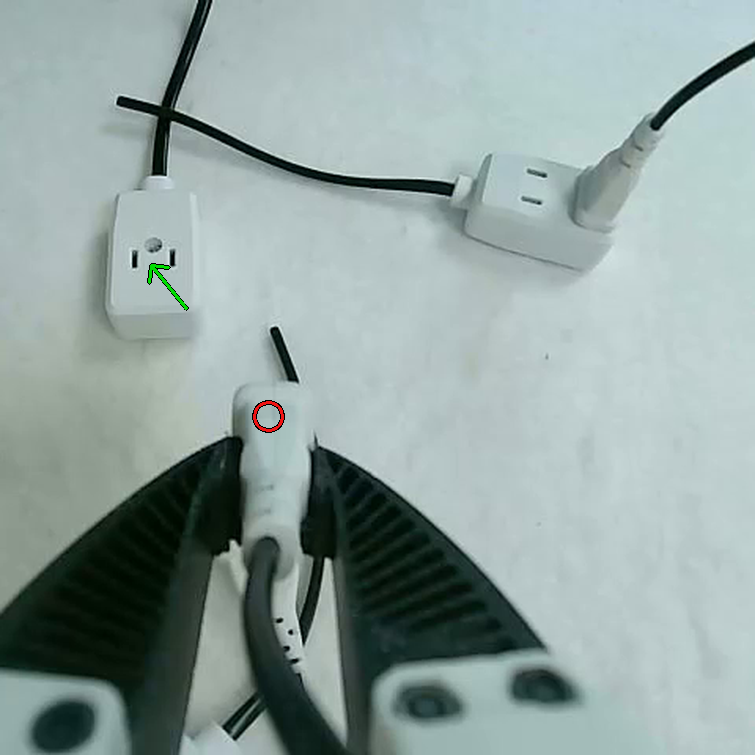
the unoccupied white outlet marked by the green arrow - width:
28 mm
